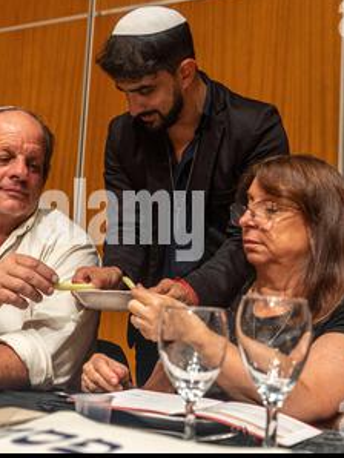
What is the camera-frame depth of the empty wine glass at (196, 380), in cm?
83.6
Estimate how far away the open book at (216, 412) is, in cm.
98.9
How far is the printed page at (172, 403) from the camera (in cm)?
106.2
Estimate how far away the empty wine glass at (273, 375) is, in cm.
82.8
